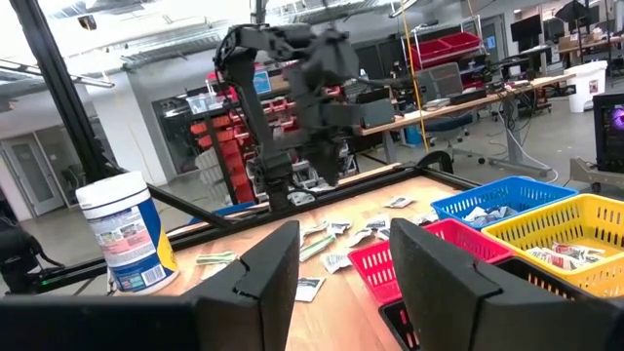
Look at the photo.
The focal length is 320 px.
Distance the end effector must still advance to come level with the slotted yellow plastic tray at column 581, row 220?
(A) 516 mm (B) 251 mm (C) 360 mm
B

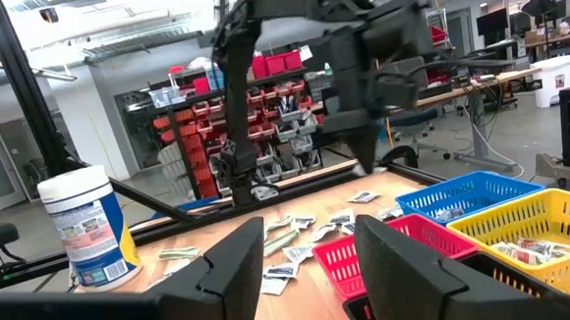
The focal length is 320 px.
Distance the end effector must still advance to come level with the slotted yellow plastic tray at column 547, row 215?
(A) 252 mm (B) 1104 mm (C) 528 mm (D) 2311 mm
A

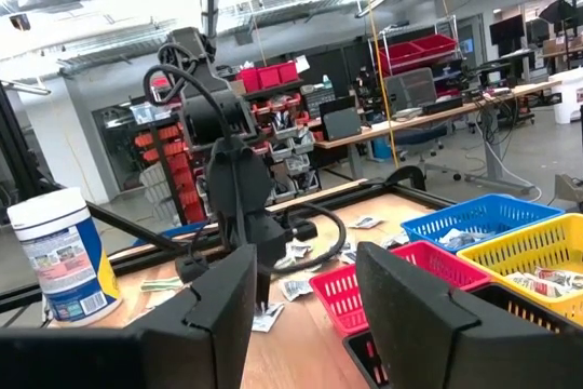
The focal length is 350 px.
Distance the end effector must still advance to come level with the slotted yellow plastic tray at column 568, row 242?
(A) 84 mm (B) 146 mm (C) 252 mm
C

